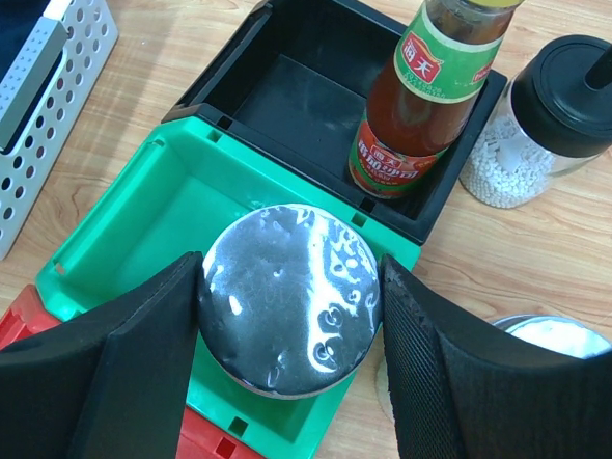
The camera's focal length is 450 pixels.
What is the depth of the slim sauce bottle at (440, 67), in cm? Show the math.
Actual size ~ 4.0 cm
Endpoints: (397, 45), (480, 88)
Size in pixels = sqrt((480 - 397)**2 + (88 - 45)**2) = 93 px
Distance from the camera = focal length * actual size / size in pixels = 450 * 4.0 / 93 = 19.4 cm
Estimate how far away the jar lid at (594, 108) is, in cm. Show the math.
Actual size ~ 6.3 cm
Endpoints: (580, 35), (603, 149)
Size in pixels = sqrt((603 - 580)**2 + (149 - 35)**2) = 116 px
Distance from the camera = focal length * actual size / size in pixels = 450 * 6.3 / 116 = 24.4 cm
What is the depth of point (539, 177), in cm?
26.6
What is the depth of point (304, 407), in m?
0.209
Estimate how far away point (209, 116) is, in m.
0.243
